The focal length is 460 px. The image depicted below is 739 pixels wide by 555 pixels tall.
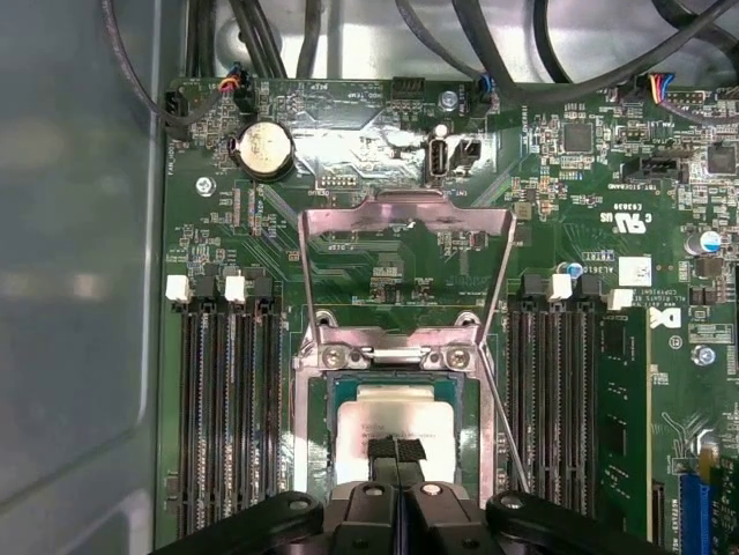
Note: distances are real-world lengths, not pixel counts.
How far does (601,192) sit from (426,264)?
7.5 centimetres

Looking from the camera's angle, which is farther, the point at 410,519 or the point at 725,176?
the point at 725,176

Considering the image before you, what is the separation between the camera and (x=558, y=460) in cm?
17.4

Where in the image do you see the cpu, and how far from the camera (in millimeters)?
(398, 414), 168 millimeters

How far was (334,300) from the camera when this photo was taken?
6.99 inches

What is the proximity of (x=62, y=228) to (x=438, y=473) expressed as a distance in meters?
0.142

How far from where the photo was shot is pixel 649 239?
0.180m

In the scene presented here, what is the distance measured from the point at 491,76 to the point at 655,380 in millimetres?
132

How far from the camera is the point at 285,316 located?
177 mm

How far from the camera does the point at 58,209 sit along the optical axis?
0.120 meters

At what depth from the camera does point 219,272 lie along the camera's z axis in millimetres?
178

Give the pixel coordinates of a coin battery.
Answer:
(263, 152)

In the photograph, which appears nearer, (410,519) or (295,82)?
(410,519)

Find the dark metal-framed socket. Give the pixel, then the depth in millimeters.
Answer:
(310, 405), 174 millimeters

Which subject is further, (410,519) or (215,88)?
(215,88)

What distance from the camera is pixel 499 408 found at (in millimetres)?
175

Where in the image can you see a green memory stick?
(624,405)

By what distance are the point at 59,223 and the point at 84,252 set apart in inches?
0.52

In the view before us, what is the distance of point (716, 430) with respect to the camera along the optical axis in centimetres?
17.7

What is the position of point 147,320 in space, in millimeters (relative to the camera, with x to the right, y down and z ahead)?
(-83, 14, 170)

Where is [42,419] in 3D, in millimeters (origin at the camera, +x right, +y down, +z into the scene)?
(-84, 35, 115)
